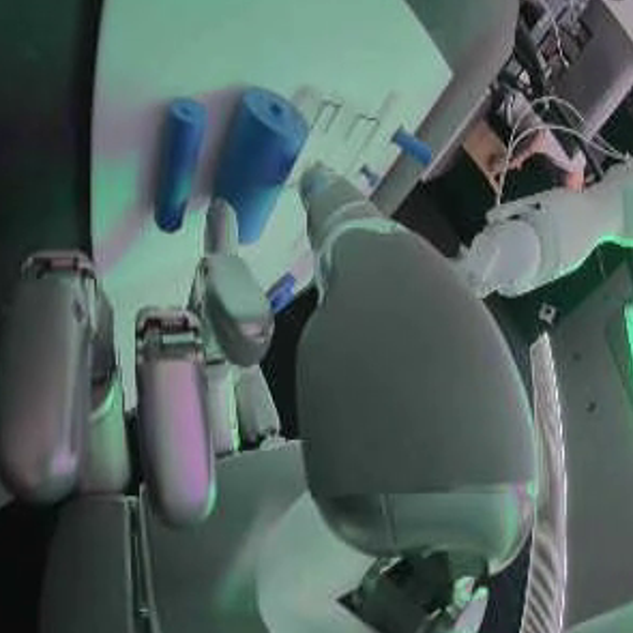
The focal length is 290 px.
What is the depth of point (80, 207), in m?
0.097
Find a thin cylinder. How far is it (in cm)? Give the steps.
Pixel: (179, 164)
Edges: (167, 232), (189, 101)
Apparent size = √((189 - 167)² + (232 - 101)²) = 133 px
True size ≈ 4.9 cm
Distance = focal length · true size / apparent size = 290 · 4.9 / 133 = 10.7 cm
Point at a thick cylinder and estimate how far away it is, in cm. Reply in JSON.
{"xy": [260, 149], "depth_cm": 11.3}
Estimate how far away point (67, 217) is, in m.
0.094
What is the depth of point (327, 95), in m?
0.158
